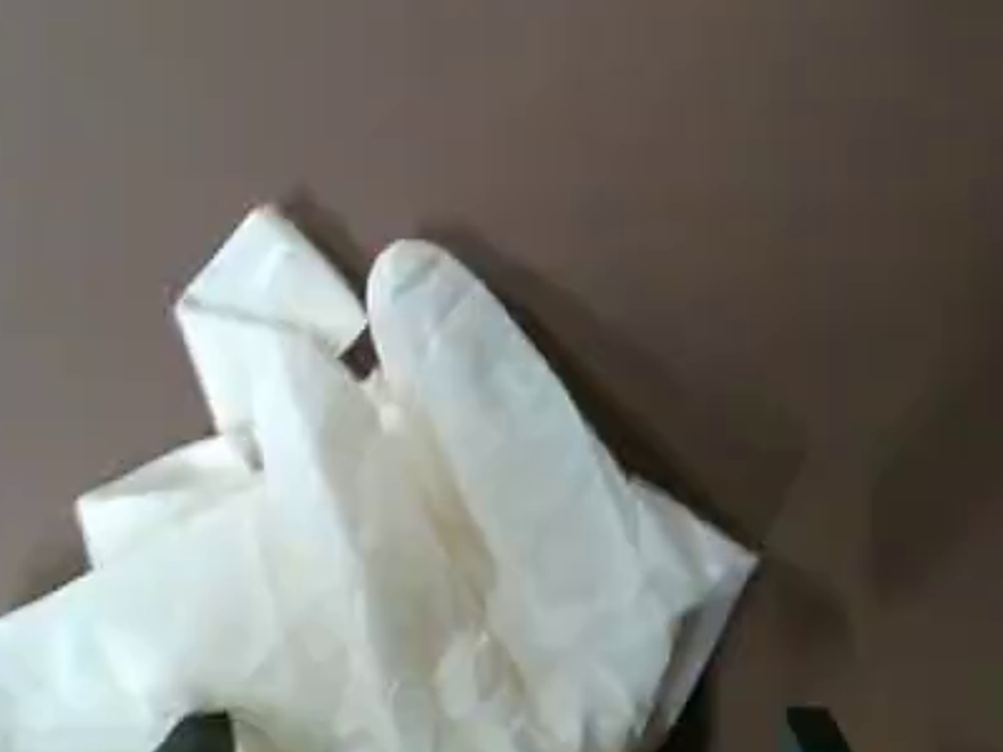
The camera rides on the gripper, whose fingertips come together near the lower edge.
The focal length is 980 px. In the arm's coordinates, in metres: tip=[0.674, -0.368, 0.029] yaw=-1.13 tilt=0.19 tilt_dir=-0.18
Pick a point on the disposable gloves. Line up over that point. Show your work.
Disposable gloves: at (441, 609)
Where the gripper would land: (515, 725)
Gap right in the image ≈ -0.012 m
Gap up in the image ≈ 0.019 m
Image right, in the arm's axes = (cos(yaw), sin(yaw)) = (cos(-1.13), sin(-1.13)) = (0.427, -0.904)
Image up, in the arm's axes = (-sin(yaw), cos(yaw)) = (0.904, 0.427)
Move = gap right × image right + gap up × image up = -0.012 × (0.427, -0.904) + 0.019 × (0.904, 0.427) = (0.012, 0.019) m
Target = tip + move = (0.674, -0.368) + (0.012, 0.019) = (0.686, -0.349) m
Length of the move = √(0.012² + 0.019²) = 0.022 m
Already lined up (within 0.02 m)? 0.022 ≥ 0.02, so no
